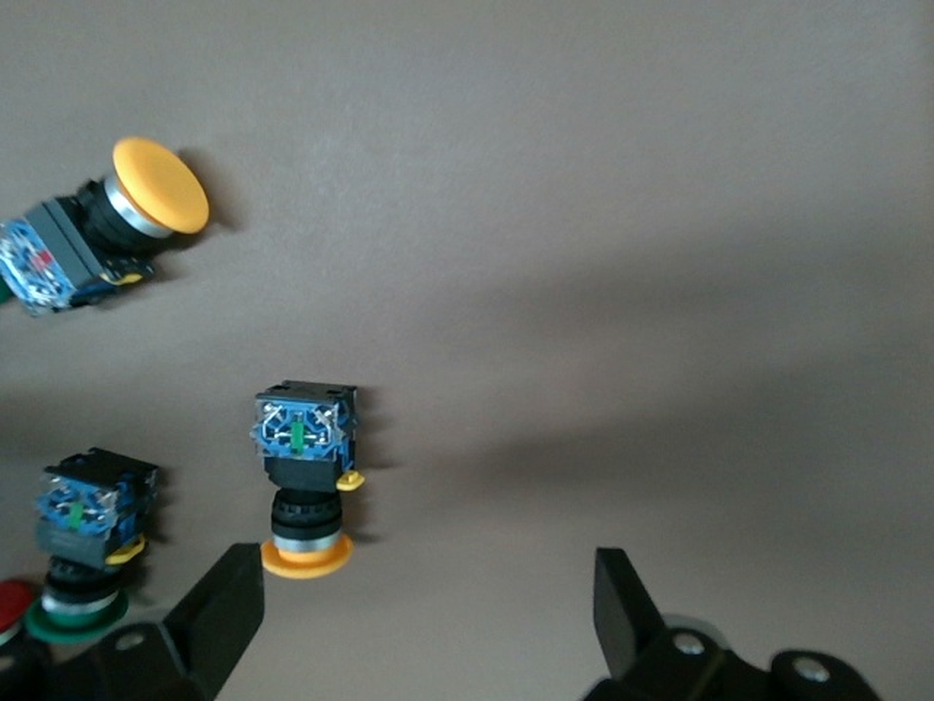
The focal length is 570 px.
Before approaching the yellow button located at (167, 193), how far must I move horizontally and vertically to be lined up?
left by 10.2 centimetres; up by 11.3 centimetres
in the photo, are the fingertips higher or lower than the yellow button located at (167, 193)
lower
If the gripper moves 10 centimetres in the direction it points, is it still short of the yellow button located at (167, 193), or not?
no
